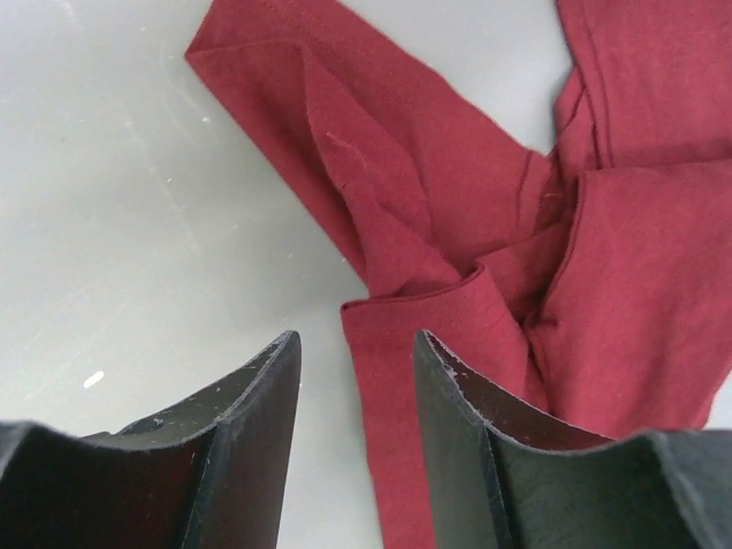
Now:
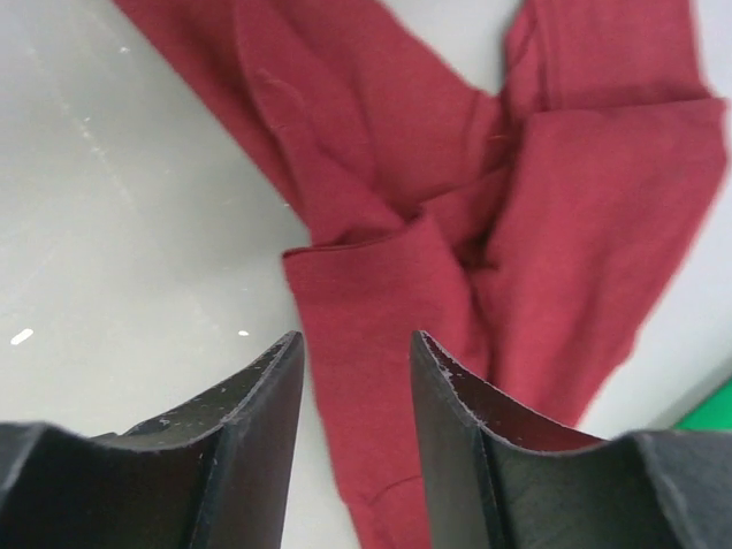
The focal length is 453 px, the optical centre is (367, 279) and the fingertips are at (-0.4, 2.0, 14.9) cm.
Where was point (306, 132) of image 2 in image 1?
[368, 190]
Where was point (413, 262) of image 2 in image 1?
[470, 316]
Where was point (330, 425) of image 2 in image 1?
[380, 482]
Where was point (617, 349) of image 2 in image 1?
[691, 415]
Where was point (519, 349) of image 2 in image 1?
[581, 410]
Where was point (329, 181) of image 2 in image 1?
[389, 235]
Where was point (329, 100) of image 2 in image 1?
[389, 160]
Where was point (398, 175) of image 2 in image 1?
[455, 232]
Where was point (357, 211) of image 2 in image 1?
[415, 265]
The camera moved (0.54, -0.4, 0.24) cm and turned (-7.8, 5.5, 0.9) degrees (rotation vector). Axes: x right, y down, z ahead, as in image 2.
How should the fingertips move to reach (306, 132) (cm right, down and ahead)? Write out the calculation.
Same point in image 1: (368, 190)
Lens distortion: small
Without the rotation = (368, 190) rotated by (7.8, -5.5, -0.9) degrees = (322, 123)
Shift in x = 322 - 306 = 16 px
Pixels from centre = 322 - 367 = -45 px
Depth = (focal length · move right - pixels from centre · move ahead) / shift = (453 · 0.54 - (-45) · 0.24) / 16 = (244.62 - (-10.8)) / 16 = 255.42 / 16 = 16.0 cm
Right of the camera = (x - centre x) · depth / focal length = (306 - 367) · 16.0 / 453 = -2.2 cm
Down from the camera = (y - centre y) · depth / focal length = (132 - 279) · 16.0 / 453 = -5.2 cm
Offset = (right, down, depth) - fingertips = (-2.2, -5.2, 16.0) - (-0.4, 2.0, 14.9) = (-1.8, -7.2, 1.1) cm
If I closed now, would that point be between the fingertips? no
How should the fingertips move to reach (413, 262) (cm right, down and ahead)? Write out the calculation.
Same point in image 1: (470, 316)
Lens distortion: small
Without the rotation = (470, 316) rotated by (7.8, -5.5, -0.9) degrees = (425, 253)
Shift in x = 425 - 413 = 12 px
Pixels from centre = 425 - 367 = 58 px
Depth = (focal length · move right - pixels from centre · move ahead) / shift = (453 · 0.54 - 58 · 0.24) / 12 = (244.62 - 13.92) / 12 = 230.7 / 12 = 19.2 cm
Right of the camera = (x - centre x) · depth / focal length = (413 - 367) · 19.2 / 453 = 1.9 cm
Down from the camera = (y - centre y) · depth / focal length = (262 - 279) · 19.2 / 453 = -0.7 cm
Offset = (right, down, depth) - fingertips = (1.9, -0.7, 19.2) - (-0.4, 2.0, 14.9) = (2.3, -2.7, 4.3) cm
If I closed now, would that point be between the fingertips? no
